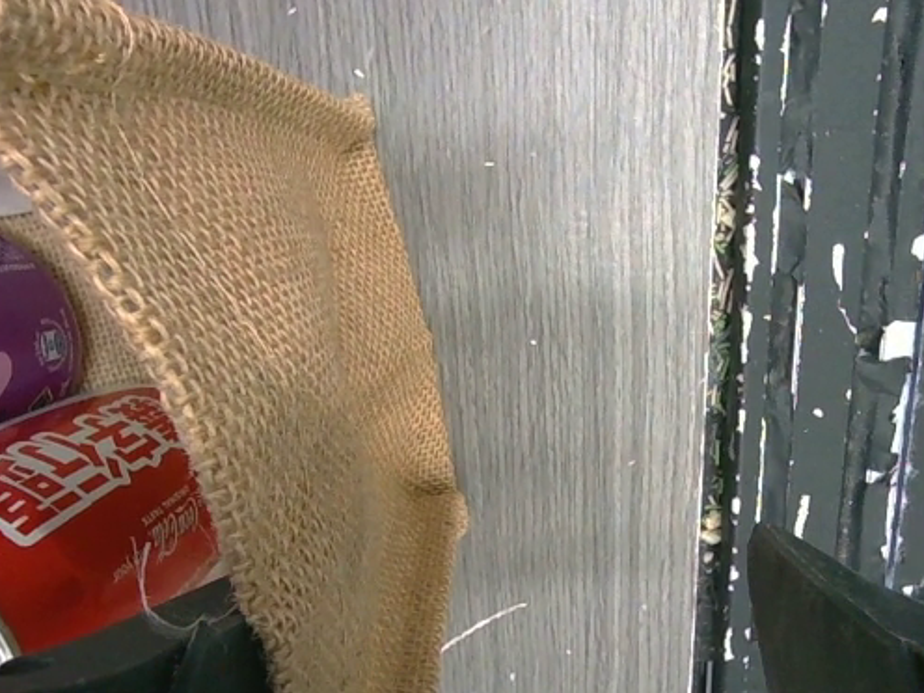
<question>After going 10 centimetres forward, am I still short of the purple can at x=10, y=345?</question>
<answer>No.</answer>
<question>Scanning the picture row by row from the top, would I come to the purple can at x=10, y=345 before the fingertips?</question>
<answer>Yes.</answer>
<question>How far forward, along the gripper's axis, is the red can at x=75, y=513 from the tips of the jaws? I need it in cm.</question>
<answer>0.6 centimetres.</answer>
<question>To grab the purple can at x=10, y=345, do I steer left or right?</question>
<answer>Left.</answer>
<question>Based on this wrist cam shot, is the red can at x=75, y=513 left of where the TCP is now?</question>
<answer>Yes.</answer>
